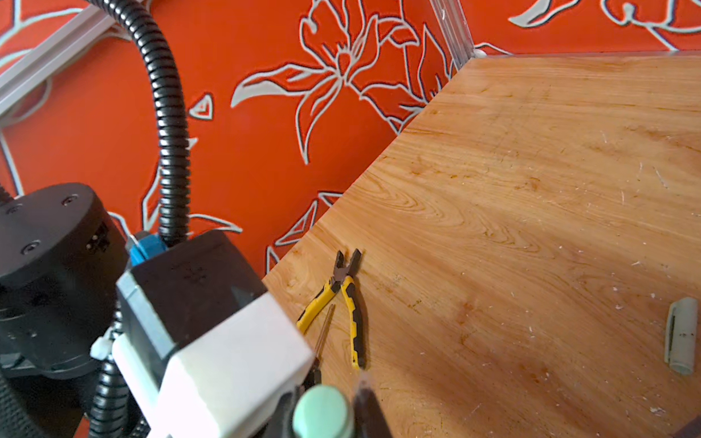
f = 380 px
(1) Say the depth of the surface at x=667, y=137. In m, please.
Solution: 0.44
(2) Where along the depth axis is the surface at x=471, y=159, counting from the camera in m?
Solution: 0.58
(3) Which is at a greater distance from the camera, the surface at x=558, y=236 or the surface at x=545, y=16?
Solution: surface at x=545, y=16
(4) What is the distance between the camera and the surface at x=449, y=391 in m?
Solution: 0.39
